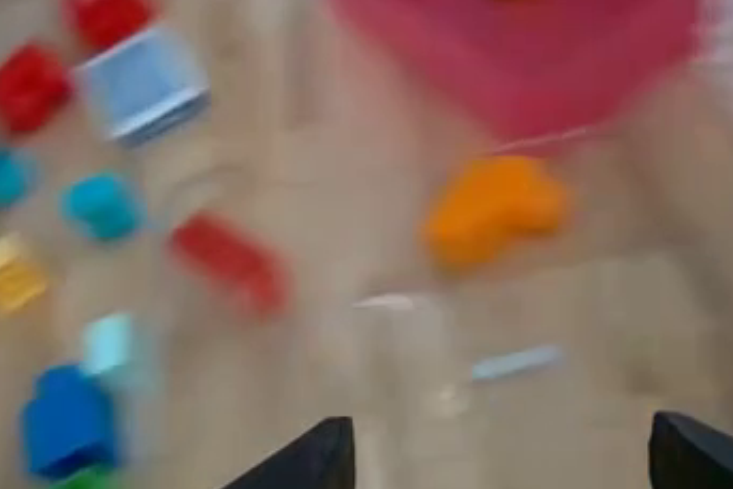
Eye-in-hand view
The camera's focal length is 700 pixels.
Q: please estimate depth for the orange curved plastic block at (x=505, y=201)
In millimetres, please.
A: 361 mm
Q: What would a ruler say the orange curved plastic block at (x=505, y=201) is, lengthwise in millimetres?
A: 73 mm
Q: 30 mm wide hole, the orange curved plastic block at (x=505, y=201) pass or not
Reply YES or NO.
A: NO
